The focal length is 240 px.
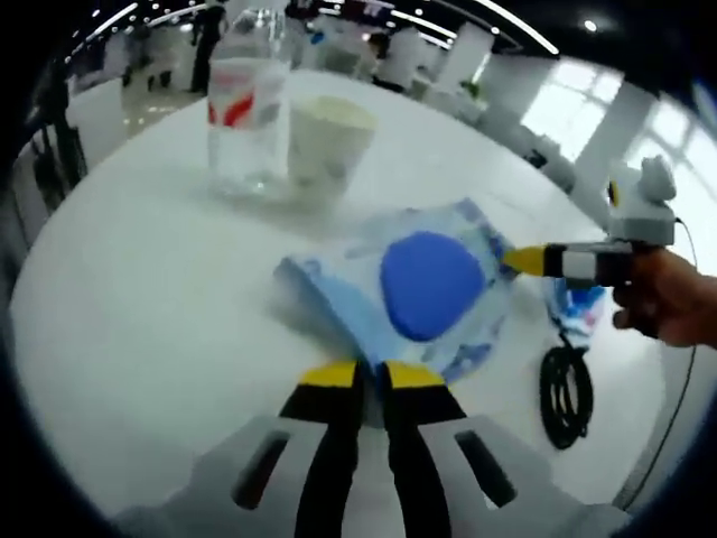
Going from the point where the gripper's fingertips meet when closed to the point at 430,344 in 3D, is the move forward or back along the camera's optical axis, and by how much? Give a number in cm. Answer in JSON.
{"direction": "forward", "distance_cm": 2.0}

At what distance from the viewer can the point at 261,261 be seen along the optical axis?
5.84 inches

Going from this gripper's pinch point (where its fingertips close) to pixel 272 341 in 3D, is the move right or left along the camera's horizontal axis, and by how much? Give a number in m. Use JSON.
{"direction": "left", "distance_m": 0.050}

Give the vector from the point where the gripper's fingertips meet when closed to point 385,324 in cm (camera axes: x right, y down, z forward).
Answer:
(1.4, -1.5, 1.6)

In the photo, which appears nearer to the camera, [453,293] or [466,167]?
[453,293]

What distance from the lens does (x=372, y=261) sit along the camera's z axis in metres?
0.16

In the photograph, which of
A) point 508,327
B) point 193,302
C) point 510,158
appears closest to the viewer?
point 193,302

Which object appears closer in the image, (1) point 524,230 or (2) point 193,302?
(2) point 193,302

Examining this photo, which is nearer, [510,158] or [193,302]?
[193,302]

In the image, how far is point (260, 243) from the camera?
15.6cm

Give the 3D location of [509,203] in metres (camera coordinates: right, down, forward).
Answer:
(0.258, -0.112, 0.369)

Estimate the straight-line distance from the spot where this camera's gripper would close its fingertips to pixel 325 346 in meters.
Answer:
0.02

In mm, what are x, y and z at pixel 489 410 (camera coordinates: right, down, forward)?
(86, 103, 129)

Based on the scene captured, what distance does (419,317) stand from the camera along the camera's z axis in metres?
0.15

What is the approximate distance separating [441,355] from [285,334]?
0.10 metres

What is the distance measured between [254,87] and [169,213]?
0.12m

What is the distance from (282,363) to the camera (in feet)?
0.38

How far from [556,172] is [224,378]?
2.55 meters

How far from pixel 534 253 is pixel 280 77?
0.24 m

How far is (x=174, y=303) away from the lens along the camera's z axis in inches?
4.28

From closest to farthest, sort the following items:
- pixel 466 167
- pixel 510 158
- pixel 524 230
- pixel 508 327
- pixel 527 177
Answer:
pixel 508 327, pixel 524 230, pixel 466 167, pixel 527 177, pixel 510 158

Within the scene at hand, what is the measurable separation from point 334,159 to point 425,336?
132 mm

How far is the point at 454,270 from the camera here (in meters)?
0.18

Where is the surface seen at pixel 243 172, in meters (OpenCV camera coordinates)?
(-0.102, -0.076, 0.166)

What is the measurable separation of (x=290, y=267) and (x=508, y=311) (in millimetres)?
191

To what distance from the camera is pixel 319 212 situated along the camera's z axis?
0.635 ft

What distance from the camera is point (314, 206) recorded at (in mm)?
187
